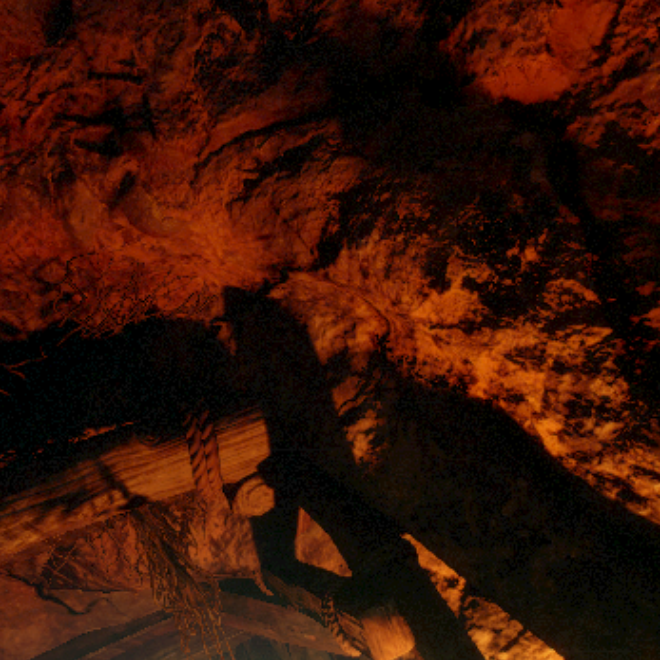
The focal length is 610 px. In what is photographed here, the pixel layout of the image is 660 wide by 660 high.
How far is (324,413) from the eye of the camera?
262cm

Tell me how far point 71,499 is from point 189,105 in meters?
1.60

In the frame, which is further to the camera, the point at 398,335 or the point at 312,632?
the point at 312,632

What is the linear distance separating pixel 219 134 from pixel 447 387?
4.01ft

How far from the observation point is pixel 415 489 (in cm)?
236

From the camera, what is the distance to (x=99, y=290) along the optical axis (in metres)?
2.74

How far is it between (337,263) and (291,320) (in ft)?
2.08

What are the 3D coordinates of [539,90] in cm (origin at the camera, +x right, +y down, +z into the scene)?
(54, -62, 166)

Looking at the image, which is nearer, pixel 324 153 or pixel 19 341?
pixel 324 153

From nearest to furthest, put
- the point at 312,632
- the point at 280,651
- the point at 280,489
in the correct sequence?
the point at 280,489 < the point at 312,632 < the point at 280,651

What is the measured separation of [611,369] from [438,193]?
2.28 ft

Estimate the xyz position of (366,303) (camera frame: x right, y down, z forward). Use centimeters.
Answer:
(13, -10, 245)

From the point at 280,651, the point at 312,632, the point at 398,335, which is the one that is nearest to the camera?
the point at 398,335

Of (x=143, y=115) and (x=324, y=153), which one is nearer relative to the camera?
(x=324, y=153)

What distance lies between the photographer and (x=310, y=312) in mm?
2707

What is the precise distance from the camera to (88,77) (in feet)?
7.02

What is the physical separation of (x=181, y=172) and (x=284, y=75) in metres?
0.50

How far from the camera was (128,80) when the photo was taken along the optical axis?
7.14 ft

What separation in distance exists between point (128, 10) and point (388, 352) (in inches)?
62.0

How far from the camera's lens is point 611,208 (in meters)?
1.56

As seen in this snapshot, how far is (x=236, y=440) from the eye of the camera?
2.66 metres

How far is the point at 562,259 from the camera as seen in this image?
1.63m

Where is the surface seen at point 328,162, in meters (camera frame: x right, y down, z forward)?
(-0.01, -0.55, 2.04)
